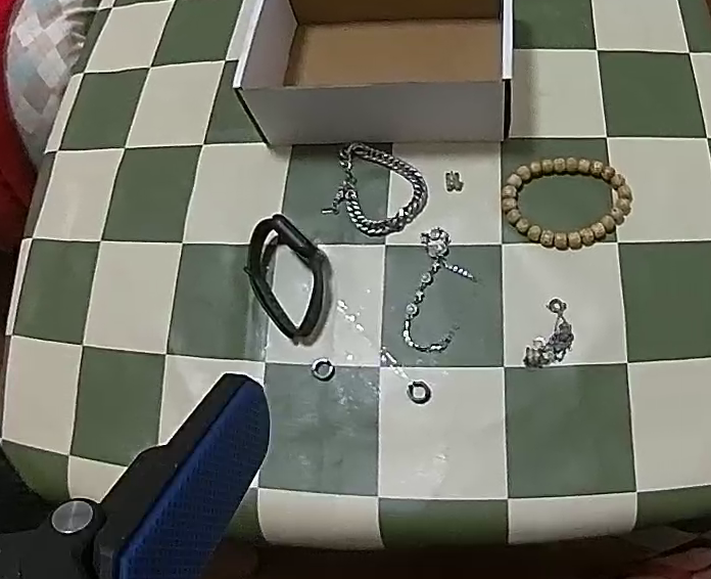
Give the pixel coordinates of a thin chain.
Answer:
[425, 278]

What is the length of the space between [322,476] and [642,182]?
0.284 meters

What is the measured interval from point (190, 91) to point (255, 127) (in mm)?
97

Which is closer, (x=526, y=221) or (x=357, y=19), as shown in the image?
(x=526, y=221)

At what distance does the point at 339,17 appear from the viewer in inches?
18.67

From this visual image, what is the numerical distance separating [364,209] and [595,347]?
0.579ft

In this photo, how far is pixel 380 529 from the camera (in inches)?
14.23

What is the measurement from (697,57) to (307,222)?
32.0 cm

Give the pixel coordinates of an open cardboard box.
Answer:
(380,52)

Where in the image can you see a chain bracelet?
(385,190)

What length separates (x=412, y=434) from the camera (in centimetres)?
37.3

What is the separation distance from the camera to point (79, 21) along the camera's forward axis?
580mm

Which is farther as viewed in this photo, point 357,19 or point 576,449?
point 357,19

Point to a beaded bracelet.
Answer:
[566,204]

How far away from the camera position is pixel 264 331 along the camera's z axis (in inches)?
16.26

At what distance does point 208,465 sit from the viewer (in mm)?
97

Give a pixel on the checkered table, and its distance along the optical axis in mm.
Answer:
(641, 78), 413 mm

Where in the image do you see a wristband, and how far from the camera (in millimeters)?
(288,277), 422 millimeters

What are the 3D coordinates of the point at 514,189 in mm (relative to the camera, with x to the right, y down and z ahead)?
(104, -65, 401)

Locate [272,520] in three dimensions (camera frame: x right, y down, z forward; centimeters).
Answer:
(-5.8, 14.3, 37.5)

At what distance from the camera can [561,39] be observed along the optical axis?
1.432ft

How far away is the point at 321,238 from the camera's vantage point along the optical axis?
42.5 centimetres

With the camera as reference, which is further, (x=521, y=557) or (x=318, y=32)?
(x=521, y=557)
